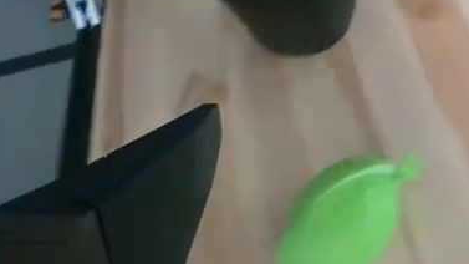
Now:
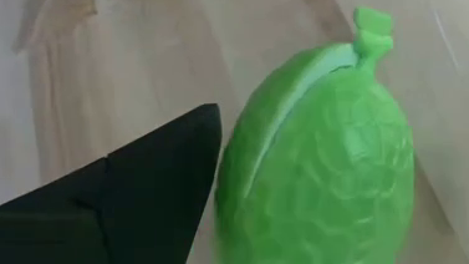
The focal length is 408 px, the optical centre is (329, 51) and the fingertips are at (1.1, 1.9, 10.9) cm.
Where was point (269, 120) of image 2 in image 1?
[334, 181]
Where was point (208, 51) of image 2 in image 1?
[296, 138]
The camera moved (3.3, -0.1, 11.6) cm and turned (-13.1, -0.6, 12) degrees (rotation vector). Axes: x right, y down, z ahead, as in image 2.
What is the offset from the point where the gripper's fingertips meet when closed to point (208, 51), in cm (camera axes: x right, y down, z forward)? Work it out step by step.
In image 1: (296, 138)
Lens distortion: small
With the camera's turn undone = (296, 138) rotated by (13.1, 0.6, -12) degrees = (310, 48)
Shift in x = 310 - 208 = 102 px
Pixels from centre = 310 - 329 = -19 px
Depth = (focal length * move right - pixels from centre * move ahead) / shift = (408 * 3.3 - (-19) * 11.6) / 102 = (1346.4 - (-220.4)) / 102 = 1566.8 / 102 = 15.4 cm
Right of the camera = (x - centre x) * depth / focal length = (208 - 329) * 15.4 / 408 = -4.6 cm
Down from the camera = (y - centre y) * depth / focal length = (51 - 51) * 15.4 / 408 = 0.0 cm
Offset = (right, down, depth) - fingertips = (-4.6, 0.0, 15.4) - (1.1, 1.9, 10.9) = (-5.7, -1.9, 4.5) cm
If I closed now, would that point be between the fingertips? no
